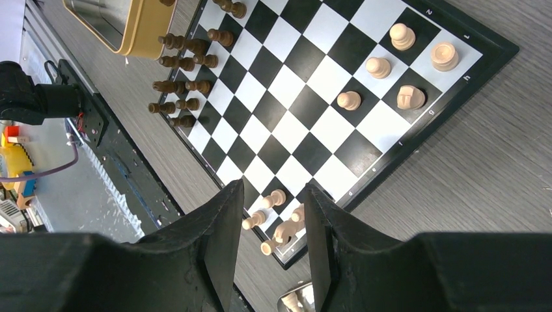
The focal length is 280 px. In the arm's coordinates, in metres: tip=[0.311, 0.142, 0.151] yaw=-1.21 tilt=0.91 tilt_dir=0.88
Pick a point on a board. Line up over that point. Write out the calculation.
Board: pixel (273, 136)
Spot straight below the gripper: (348, 160)
Error right in the image ≈ -0.082 m
Error up in the image ≈ 0.019 m
Image right, in the arm's axes = (cos(yaw), sin(yaw)) = (cos(-1.21), sin(-1.21)) = (0.353, -0.936)
Image up, in the arm's axes = (-sin(yaw), cos(yaw)) = (0.936, 0.353)
Move = error right × image right + error up × image up = -0.082 × (0.353, -0.936) + 0.019 × (0.936, 0.353) = (-0.011, 0.083) m
Target = tip + move = (0.311, 0.142) + (-0.011, 0.083) = (0.300, 0.225) m
Length of the move = √((-0.011)² + 0.083²) = 0.084 m
Already lined up (within 0.02 m)? 0.084 ≥ 0.02, so no
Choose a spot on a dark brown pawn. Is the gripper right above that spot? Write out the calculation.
Dark brown pawn: pixel (221, 36)
Spot straight below the gripper: (348, 160)
Error right in the image ≈ -0.136 m
Error up in the image ≈ 0.124 m
Image right, in the arm's axes = (cos(yaw), sin(yaw)) = (cos(-1.21), sin(-1.21)) = (0.353, -0.936)
Image up, in the arm's axes = (-sin(yaw), cos(yaw)) = (0.936, 0.353)
Move = error right × image right + error up × image up = -0.136 × (0.353, -0.936) + 0.124 × (0.936, 0.353) = (0.068, 0.171) m
Target = tip + move = (0.311, 0.142) + (0.068, 0.171) = (0.379, 0.313) m
Length of the move = √(0.068² + 0.171²) = 0.184 m
Lined up (within 0.02 m)? 0.184 ≥ 0.02, so no
